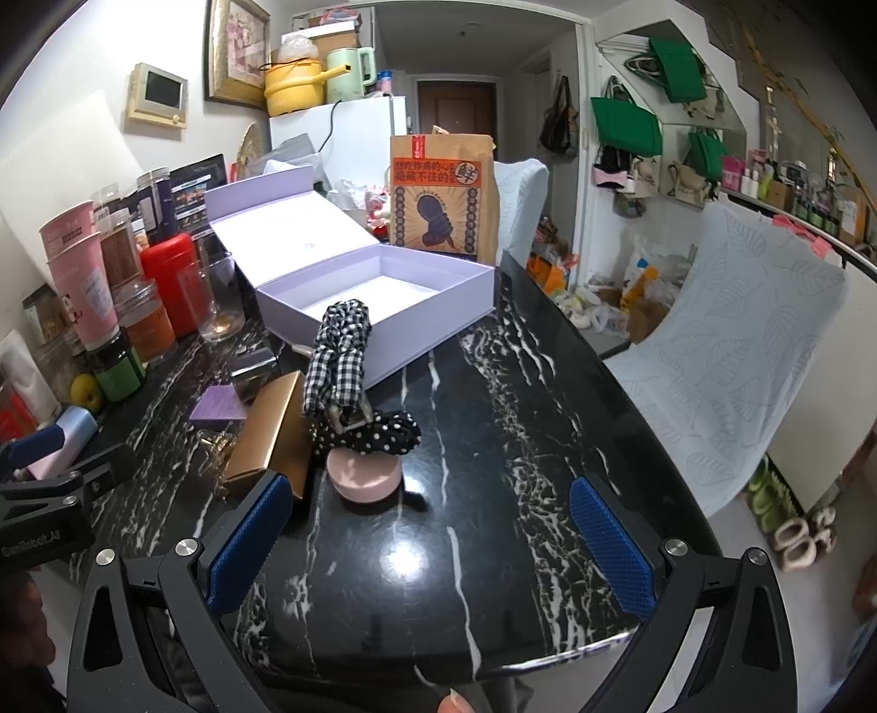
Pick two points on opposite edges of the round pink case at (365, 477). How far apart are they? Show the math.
Real size ~ 4.7 cm
Edge pixels: (327, 473), (400, 481)
Size in pixels = sqrt((400 - 327)**2 + (481 - 473)**2) = 73 px
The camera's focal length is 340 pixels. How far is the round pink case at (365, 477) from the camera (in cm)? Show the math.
Distance = focal length * real size / size in pixels = 340 * 4.7 / 73 = 21.9 cm
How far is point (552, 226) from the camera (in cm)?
228.7
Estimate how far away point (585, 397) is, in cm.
28.6
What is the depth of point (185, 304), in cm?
40.4
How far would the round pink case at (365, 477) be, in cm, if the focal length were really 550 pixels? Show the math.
Distance = focal length * real size / size in pixels = 550 * 4.7 / 73 = 35.4 cm
